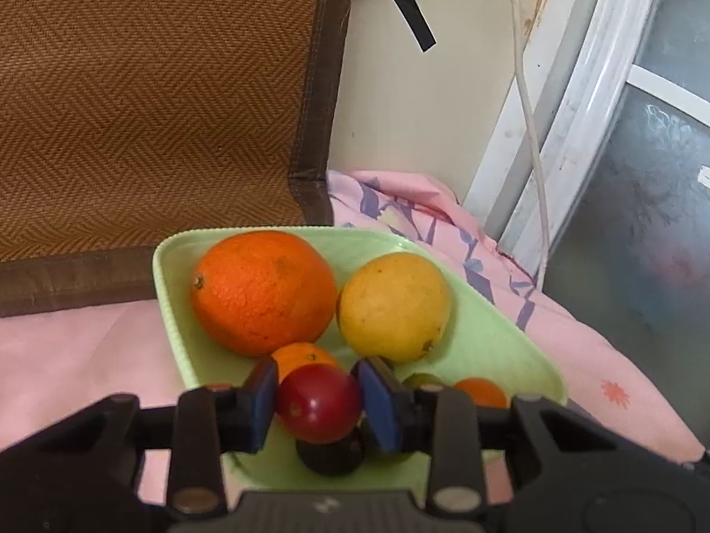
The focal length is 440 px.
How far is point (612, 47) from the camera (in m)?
0.36
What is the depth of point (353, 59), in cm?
35.2
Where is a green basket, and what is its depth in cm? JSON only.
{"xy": [505, 349], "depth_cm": 22.6}
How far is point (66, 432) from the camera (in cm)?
7.4
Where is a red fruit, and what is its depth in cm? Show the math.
Position in the image: (318, 404)
Edge pixels: (316, 363), (321, 444)
Apparent size = √((321 − 316)² + (444 − 363)²) = 81 px
Real size ≈ 2.6 cm
Depth = focal length × real size ÷ apparent size = 440 × 2.6 ÷ 81 = 14.1 cm
